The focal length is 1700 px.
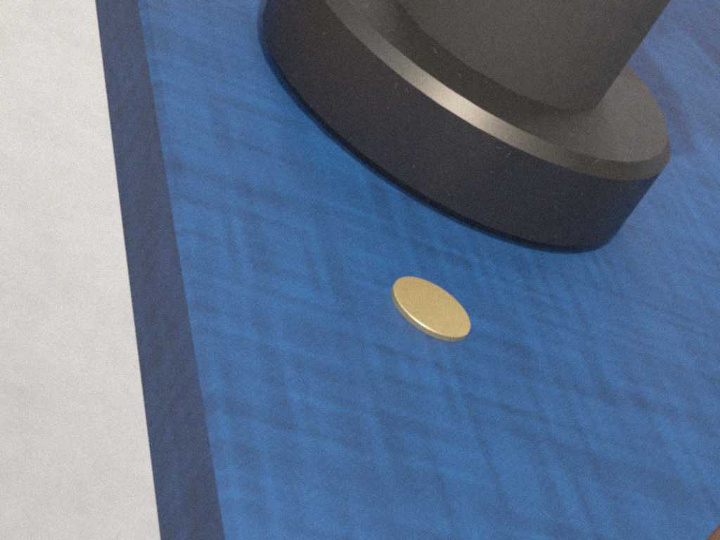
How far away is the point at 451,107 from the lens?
0.490 meters

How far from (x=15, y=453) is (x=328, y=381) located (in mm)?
1007

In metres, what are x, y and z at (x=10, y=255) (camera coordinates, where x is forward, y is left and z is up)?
(1.576, 0.325, 0.013)

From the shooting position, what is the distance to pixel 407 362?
431mm

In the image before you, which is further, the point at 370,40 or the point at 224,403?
the point at 370,40

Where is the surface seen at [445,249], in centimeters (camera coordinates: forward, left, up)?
(49.1, -2.5, 0.6)

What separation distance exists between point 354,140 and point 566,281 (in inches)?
3.06

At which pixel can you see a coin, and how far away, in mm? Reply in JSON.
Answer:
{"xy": [430, 309], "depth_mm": 455}

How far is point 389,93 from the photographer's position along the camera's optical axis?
49.5 cm

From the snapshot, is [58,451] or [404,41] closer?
[404,41]

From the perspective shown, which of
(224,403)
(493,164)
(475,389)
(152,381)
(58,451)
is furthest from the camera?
(58,451)

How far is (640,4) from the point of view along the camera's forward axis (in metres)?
0.509

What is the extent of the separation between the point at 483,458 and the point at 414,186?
0.114 meters

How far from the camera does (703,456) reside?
1.550 feet

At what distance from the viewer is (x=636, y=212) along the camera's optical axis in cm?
58.7

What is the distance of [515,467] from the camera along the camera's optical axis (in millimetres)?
418

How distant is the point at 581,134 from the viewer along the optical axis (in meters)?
0.516

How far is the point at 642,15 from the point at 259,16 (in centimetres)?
12.5
